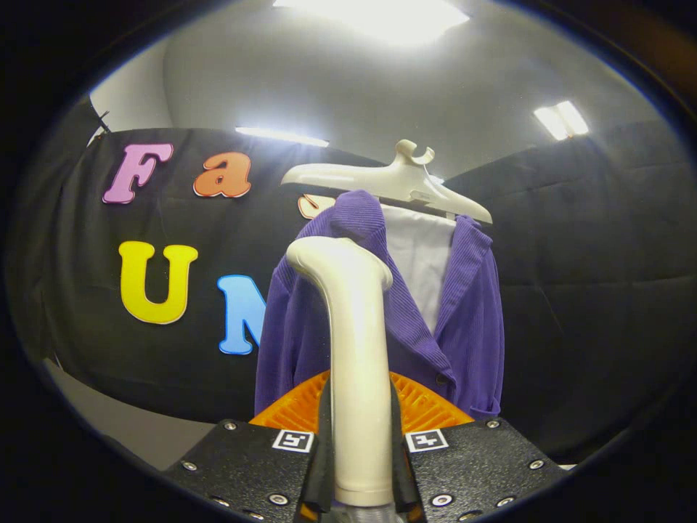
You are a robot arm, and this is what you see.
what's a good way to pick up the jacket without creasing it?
lift it by the hanger's hook
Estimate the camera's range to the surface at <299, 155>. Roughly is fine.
93 centimetres
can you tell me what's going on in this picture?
a gripper is holding a cream-colored curved object in front of a purple ribbed jacket on a hanger, with colorful letters on a black cloth backdrop behind it.
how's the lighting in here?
it's lit by bright overhead lights, and the one at the top looks blown out.
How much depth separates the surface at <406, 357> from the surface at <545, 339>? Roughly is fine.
25 centimetres
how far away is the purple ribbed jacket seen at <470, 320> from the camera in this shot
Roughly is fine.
29 centimetres
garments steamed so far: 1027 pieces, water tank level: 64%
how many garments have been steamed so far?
1027 pieces have been steamed so far.
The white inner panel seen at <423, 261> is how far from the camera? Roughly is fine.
30 centimetres
